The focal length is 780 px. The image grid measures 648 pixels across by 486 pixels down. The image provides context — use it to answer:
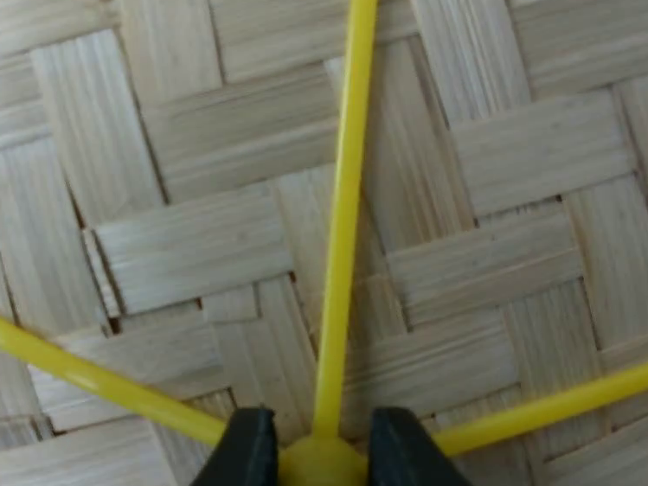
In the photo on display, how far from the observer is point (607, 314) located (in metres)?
0.125

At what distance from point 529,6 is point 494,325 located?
1.92 inches

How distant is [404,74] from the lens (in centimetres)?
11.9

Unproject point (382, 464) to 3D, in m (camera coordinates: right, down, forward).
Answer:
(0.008, 0.029, 0.101)

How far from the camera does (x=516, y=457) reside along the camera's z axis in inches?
4.95

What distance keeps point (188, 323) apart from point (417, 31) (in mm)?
56

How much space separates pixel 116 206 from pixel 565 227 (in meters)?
0.068

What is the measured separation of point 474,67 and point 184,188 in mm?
47

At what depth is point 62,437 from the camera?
4.63 inches

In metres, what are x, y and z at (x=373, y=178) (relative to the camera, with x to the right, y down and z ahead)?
(0.007, -0.010, 0.120)

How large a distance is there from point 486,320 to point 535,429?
19mm

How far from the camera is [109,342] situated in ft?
0.384

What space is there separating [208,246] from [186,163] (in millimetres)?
13

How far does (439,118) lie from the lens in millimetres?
120

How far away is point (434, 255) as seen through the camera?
0.399 ft

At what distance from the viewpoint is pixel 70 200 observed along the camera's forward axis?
0.115 m

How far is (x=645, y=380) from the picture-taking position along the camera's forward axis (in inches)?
4.98

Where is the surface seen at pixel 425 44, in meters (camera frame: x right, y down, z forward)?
(0.015, -0.030, 0.119)
